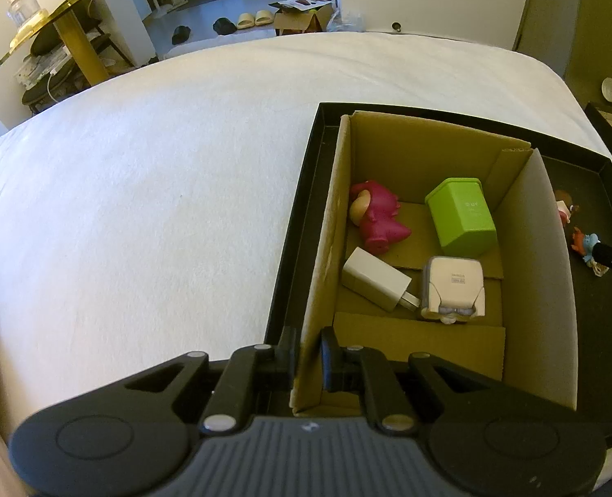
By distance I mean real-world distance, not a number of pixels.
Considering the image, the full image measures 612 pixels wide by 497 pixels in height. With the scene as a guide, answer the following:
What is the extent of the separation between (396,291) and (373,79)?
12.44 inches

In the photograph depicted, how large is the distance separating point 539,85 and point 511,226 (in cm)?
37.6

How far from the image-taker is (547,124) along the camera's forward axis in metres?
0.306

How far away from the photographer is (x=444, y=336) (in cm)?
20.2

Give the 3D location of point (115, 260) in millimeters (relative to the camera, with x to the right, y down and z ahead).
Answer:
(-205, 11, 283)

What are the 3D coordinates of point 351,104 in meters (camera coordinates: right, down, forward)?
(0.049, -0.158, 0.305)

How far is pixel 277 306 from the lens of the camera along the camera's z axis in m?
0.227

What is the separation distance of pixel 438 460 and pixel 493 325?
203 mm

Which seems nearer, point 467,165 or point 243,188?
point 467,165

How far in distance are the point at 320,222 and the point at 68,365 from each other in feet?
1.010

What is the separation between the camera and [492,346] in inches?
7.63

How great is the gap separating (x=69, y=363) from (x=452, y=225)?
0.388m

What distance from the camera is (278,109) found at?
35.6 cm

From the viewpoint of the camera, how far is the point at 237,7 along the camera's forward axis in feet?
5.449

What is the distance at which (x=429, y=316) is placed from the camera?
0.631ft

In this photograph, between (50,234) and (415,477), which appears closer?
(415,477)

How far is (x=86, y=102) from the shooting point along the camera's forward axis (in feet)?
1.588

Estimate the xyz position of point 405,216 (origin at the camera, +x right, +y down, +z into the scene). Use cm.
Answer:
(8.5, -2.8, 25.1)

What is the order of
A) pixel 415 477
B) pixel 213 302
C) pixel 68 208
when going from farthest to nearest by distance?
pixel 68 208
pixel 213 302
pixel 415 477

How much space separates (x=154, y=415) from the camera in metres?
0.055

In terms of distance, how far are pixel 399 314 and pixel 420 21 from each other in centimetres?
149.6

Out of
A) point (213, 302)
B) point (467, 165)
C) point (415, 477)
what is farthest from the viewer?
point (213, 302)

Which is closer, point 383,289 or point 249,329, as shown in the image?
point 383,289
